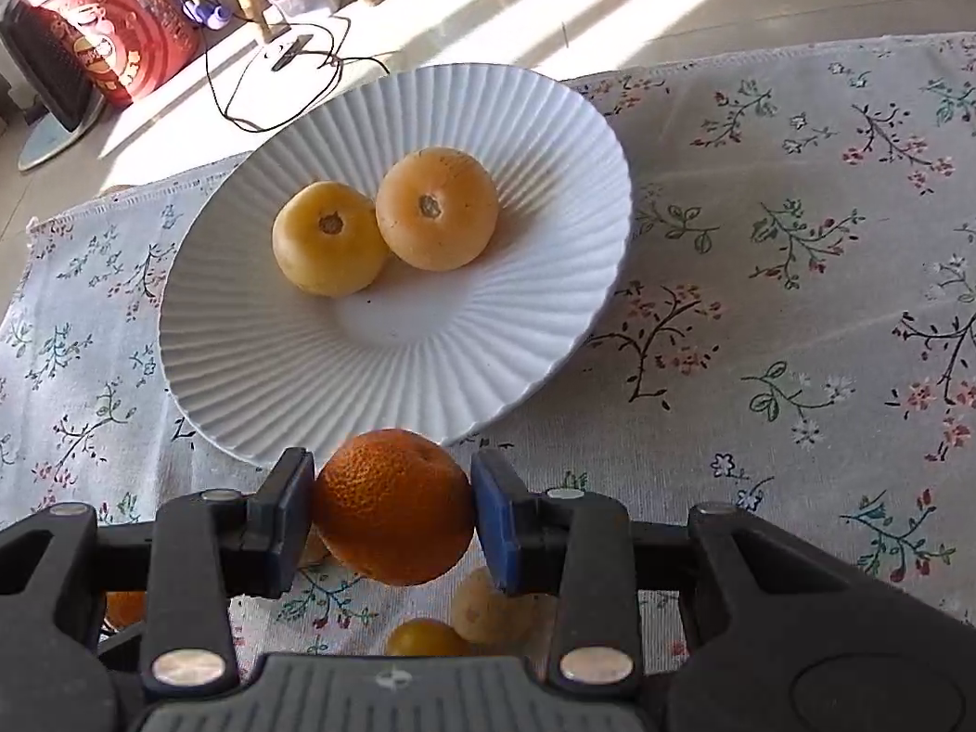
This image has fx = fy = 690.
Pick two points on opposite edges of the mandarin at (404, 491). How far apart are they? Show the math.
Physical size ≈ 3.0 cm
Endpoints: (356, 574), (433, 442)
Apparent size = √((433 - 356)² + (574 - 442)²) = 153 px
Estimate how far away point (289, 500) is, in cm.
11.2
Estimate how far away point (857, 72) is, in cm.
26.3
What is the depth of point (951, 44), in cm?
24.8
